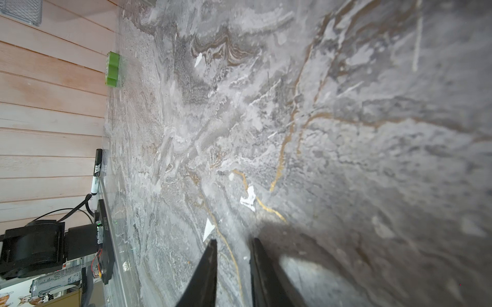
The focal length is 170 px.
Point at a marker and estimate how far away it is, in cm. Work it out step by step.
Location: (94, 189)
Endpoints: (94, 194), (99, 148)
Apparent size = √((99 - 94)² + (194 - 148)²) = 46 px
Actual size ≈ 14.4 cm
Depth = focal length · actual size / apparent size = 170 · 14.4 / 46 = 53.2 cm
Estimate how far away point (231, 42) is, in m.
0.12
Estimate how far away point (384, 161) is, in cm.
6.1
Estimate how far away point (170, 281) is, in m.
0.17
